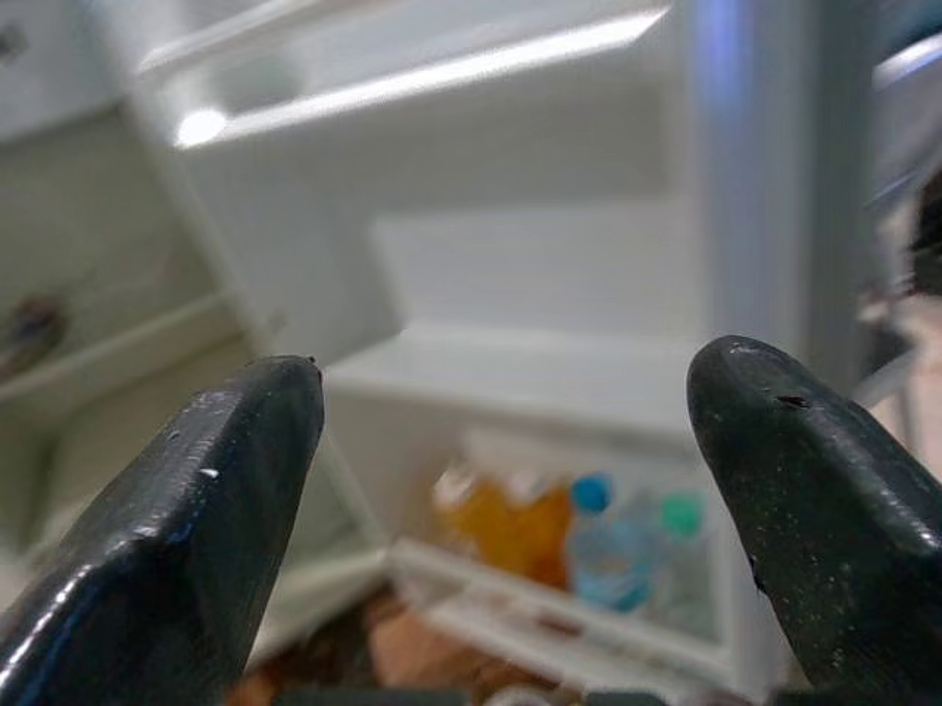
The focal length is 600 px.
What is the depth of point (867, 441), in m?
0.07
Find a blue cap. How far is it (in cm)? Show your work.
Position in the image: (590, 493)
Endpoints: (571, 494), (611, 494)
Size in pixels = 611 - 571 = 40 px
Real size ≈ 3.2 cm
Depth = focal length * real size / size in pixels = 600 * 3.2 / 40 = 48.0 cm
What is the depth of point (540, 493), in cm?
53.0
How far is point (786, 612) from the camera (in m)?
0.08
